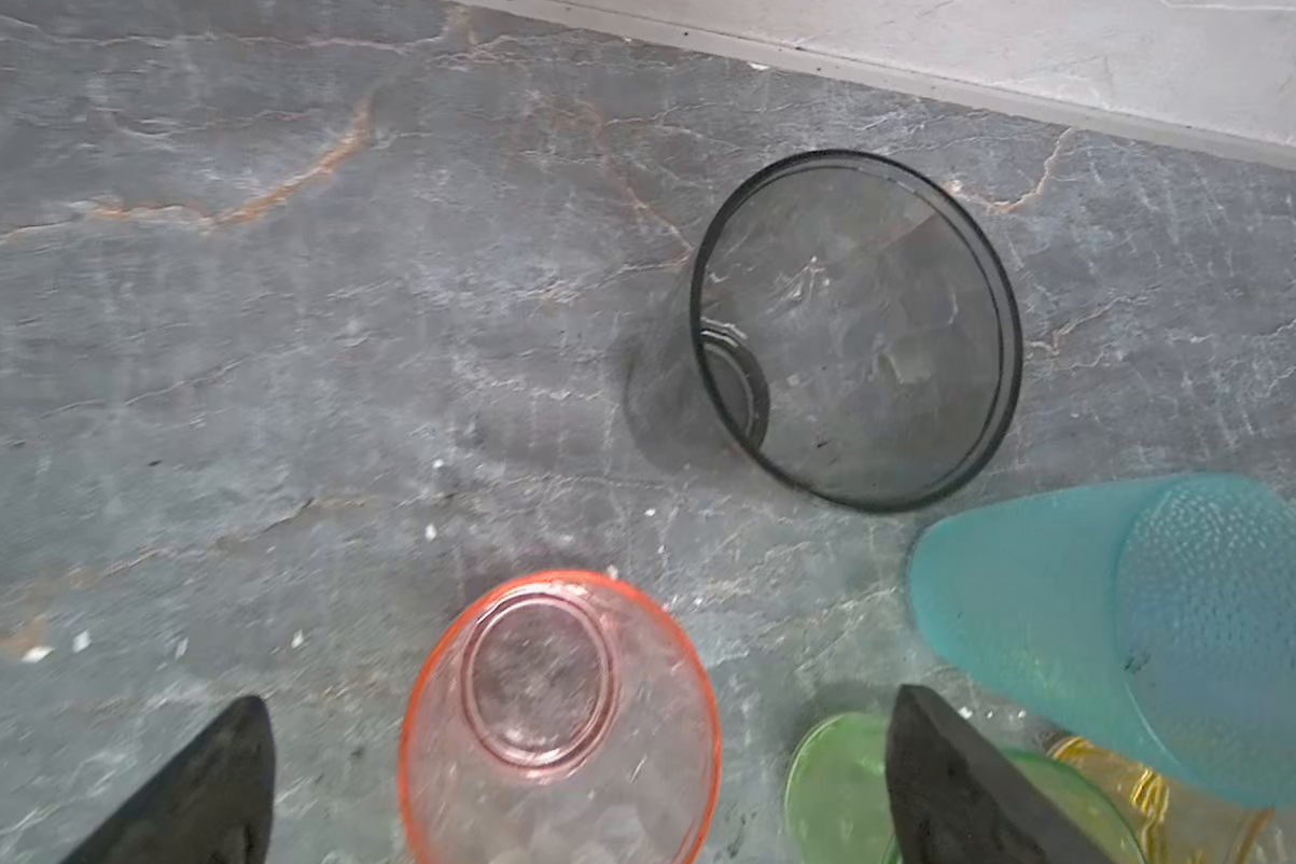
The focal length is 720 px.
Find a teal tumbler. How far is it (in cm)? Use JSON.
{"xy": [1150, 607], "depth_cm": 19.2}
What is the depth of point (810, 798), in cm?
24.5
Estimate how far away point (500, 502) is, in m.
0.283
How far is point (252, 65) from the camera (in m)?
0.307
